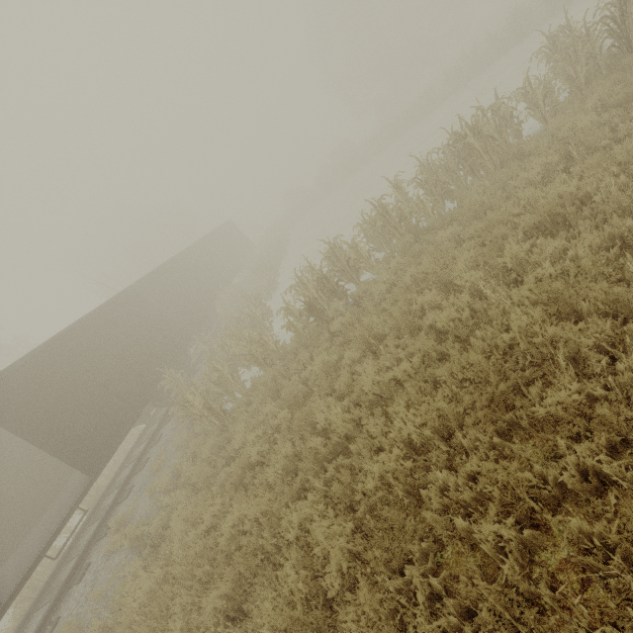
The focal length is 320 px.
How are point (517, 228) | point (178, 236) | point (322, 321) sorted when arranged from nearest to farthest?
point (517, 228), point (322, 321), point (178, 236)

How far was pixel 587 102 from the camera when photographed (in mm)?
7137

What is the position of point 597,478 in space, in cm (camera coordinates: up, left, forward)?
(-148, -257, 289)

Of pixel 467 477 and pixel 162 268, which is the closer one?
pixel 467 477

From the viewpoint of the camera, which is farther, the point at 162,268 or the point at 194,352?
the point at 194,352

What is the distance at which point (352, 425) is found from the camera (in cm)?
534

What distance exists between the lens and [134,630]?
5484 mm

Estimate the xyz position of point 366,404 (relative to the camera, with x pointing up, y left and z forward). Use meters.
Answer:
(-1.53, -0.88, 5.55)

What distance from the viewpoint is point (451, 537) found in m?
3.44

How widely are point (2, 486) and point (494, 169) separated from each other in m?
17.2

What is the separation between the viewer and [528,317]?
166 inches

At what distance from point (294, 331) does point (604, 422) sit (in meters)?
7.02

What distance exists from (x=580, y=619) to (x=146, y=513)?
9007mm

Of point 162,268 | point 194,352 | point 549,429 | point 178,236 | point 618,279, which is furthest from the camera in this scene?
point 178,236

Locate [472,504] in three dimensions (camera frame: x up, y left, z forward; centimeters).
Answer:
(-202, -167, 340)

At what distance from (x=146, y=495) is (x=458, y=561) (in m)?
8.45

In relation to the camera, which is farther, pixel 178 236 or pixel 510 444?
pixel 178 236

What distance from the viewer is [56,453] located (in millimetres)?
8359

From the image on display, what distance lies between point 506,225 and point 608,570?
5747 mm

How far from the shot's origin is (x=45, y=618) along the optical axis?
7023 mm

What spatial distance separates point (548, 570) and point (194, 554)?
5.11 metres
